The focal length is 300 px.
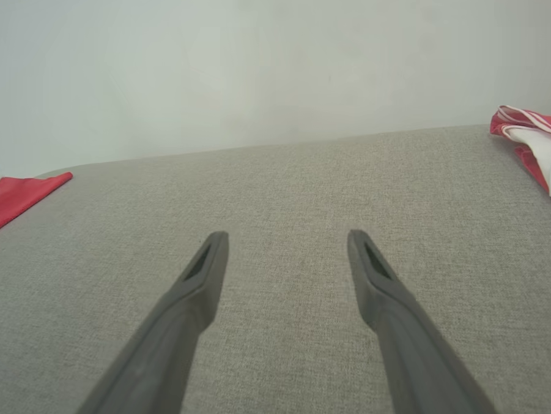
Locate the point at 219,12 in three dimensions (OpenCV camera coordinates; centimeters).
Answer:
(-8.1, -28.6, 44.3)

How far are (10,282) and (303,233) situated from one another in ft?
0.83

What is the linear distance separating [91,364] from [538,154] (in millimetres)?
308

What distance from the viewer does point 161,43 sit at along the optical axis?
1.634ft

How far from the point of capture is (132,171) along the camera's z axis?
40.7 centimetres

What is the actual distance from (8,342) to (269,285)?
0.603 ft

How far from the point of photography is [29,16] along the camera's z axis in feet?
1.78

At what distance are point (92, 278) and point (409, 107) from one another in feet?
1.46

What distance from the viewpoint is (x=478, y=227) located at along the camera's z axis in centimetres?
17.5

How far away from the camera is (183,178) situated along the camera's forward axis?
33.7 centimetres

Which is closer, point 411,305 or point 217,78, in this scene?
point 411,305

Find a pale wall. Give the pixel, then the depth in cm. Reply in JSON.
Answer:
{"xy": [274, 61], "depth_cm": 46.1}

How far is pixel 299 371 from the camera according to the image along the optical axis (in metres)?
0.14

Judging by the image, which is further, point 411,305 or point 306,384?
point 306,384

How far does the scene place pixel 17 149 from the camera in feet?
2.51

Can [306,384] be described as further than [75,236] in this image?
No

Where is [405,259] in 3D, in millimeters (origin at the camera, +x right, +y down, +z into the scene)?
(76, 31, 171)

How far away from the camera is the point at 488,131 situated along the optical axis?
0.916ft
